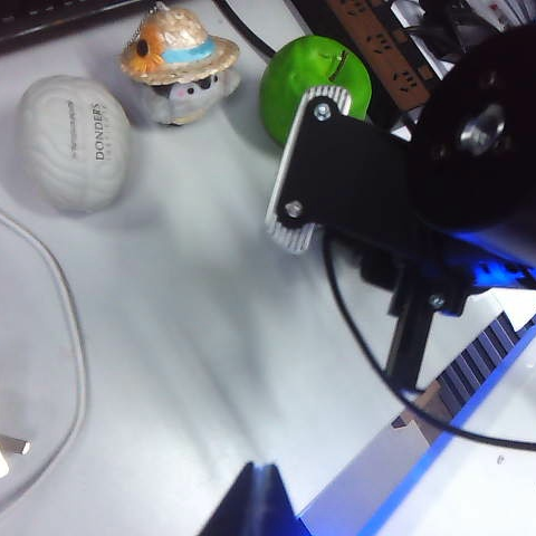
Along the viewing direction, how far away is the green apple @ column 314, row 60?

It's 35.1 centimetres away.

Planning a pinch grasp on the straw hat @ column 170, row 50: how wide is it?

Around 4.8 centimetres across.

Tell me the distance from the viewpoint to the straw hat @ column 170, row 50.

30.5 centimetres or so.

